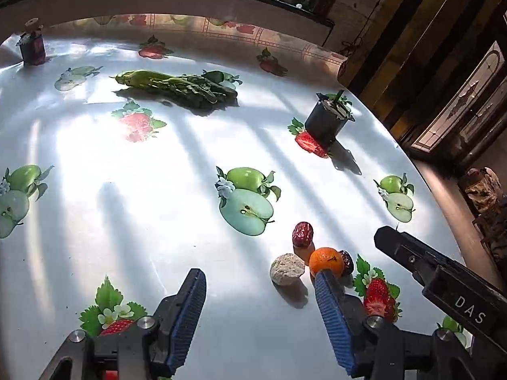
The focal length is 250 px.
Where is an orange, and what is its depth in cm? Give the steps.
Location: (326, 261)
Endpoints: (308, 261), (344, 263)
Span in the image = √((344 - 308)² + (263 - 261)²) = 36 px
Physical span ≈ 3.5 cm
Depth = focal length × physical span / span in the image = 250 × 3.5 / 36 = 24.3 cm
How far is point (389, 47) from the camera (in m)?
0.971
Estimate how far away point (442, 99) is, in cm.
169.9
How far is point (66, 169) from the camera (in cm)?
20.0
